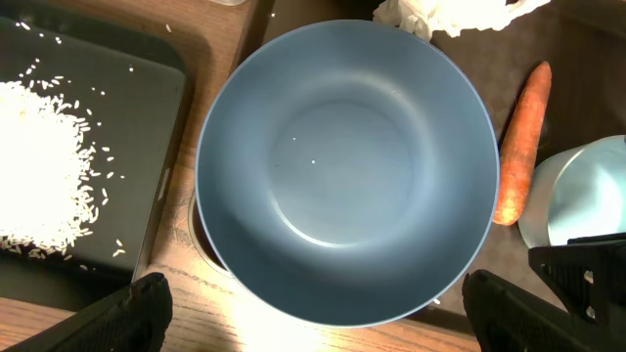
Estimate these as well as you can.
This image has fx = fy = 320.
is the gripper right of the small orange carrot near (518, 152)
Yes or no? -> No
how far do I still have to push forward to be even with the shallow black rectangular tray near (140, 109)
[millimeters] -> 165 mm forward.
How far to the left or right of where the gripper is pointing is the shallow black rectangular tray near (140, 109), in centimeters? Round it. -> Around 13 cm left.
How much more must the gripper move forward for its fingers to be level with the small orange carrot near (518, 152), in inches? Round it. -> 6 in in the pointing direction.
